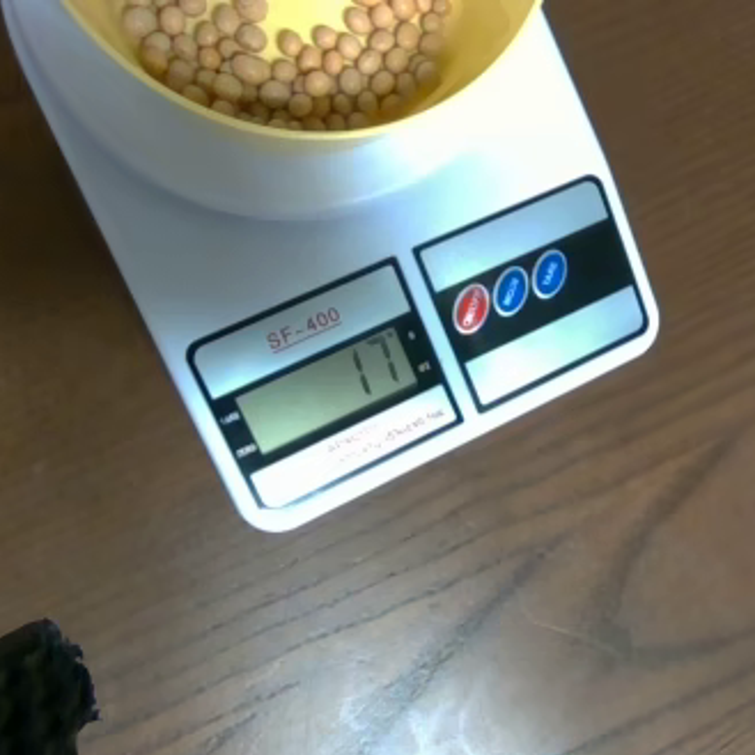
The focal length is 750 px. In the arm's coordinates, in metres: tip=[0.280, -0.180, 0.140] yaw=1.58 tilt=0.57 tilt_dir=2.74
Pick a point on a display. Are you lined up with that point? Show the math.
Display: pixel (340, 391)
Spot straight below the gripper: (314, 545)
Error right in the image ≈ 0.005 m
Error up in the image ≈ 0.048 m
Image right, in the arm's axes = (cos(yaw), sin(yaw)) = (cos(1.58), sin(1.58)) = (-0.009, 1.000)
Image up, in the arm's axes = (-sin(yaw), cos(yaw)) = (-1.000, -0.009)
Move = error right × image right + error up × image up = 0.005 × (-0.009, 1.000) + 0.048 × (-1.000, -0.009) = (-0.048, 0.005) m
New position = tip + move = (0.280, -0.180) + (-0.048, 0.005) = (0.232, -0.175) m
Distance to move = √((-0.048)² + 0.005²) = 0.048 m
Lined up (within 0.02 m)? 0.048 ≥ 0.02, so no
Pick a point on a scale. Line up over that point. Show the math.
Scale: pixel (384, 345)
Spot straight below the gripper: (314, 545)
Error right in the image ≈ 0.018 m
Error up in the image ≈ 0.063 m
Image right, in the arm's axes = (cos(yaw), sin(yaw)) = (cos(1.58), sin(1.58)) = (-0.009, 1.000)
Image up, in the arm's axes = (-sin(yaw), cos(yaw)) = (-1.000, -0.009)
Move = error right × image right + error up × image up = 0.018 × (-0.009, 1.000) + 0.063 × (-1.000, -0.009) = (-0.063, 0.017) m
New position = tip + move = (0.280, -0.180) + (-0.063, 0.017) = (0.217, -0.163) m
Distance to move = √((-0.063)² + 0.017²) = 0.065 m
Lined up to begin with (within 0.02 m)? 0.065 ≥ 0.02, so no
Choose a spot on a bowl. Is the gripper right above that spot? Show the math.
Bowl: pixel (269, 134)
Spot straight below the gripper: (314, 545)
Error right in the image ≈ -0.019 m
Error up in the image ≈ 0.095 m
Image right, in the arm's axes = (cos(yaw), sin(yaw)) = (cos(1.58), sin(1.58)) = (-0.009, 1.000)
Image up, in the arm's axes = (-sin(yaw), cos(yaw)) = (-1.000, -0.009)
Move = error right × image right + error up × image up = -0.019 × (-0.009, 1.000) + 0.095 × (-1.000, -0.009) = (-0.095, -0.020) m
New position = tip + move = (0.280, -0.180) + (-0.095, -0.020) = (0.185, -0.200) m
Distance to move = √((-0.095)² + (-0.020)²) = 0.097 m
Lined up (within 0.02 m)? 0.097 ≥ 0.02, so no
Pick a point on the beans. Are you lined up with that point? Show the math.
Beans: pixel (292, 49)
Spot straight below the gripper: (314, 545)
Error right in the image ≈ -0.014 m
Error up in the image ≈ 0.133 m
Image right, in the arm's axes = (cos(yaw), sin(yaw)) = (cos(1.58), sin(1.58)) = (-0.009, 1.000)
Image up, in the arm's axes = (-sin(yaw), cos(yaw)) = (-1.000, -0.009)
Move = error right × image right + error up × image up = -0.014 × (-0.009, 1.000) + 0.133 × (-1.000, -0.009) = (-0.133, -0.015) m
New position = tip + move = (0.280, -0.180) + (-0.133, -0.015) = (0.147, -0.195) m
Distance to move = √((-0.133)² + (-0.015)²) = 0.134 m
Lined up (within 0.02 m)? 0.134 ≥ 0.02, so no
